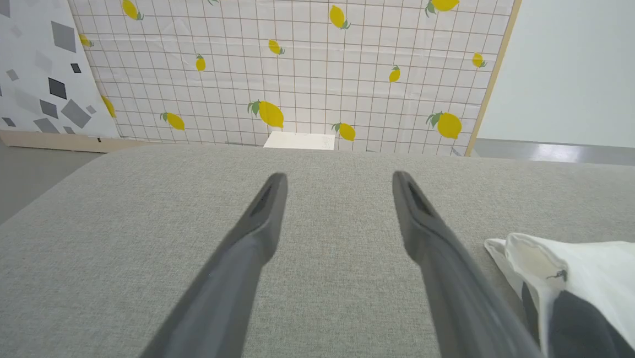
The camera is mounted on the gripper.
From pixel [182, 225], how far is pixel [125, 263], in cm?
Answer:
5.6
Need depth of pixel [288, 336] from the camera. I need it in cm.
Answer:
19.3
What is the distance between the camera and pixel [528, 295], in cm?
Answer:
20.0
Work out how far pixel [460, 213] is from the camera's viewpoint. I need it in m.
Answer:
0.291
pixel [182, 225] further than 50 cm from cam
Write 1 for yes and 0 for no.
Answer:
0
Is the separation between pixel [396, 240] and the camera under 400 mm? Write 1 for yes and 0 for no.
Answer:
1
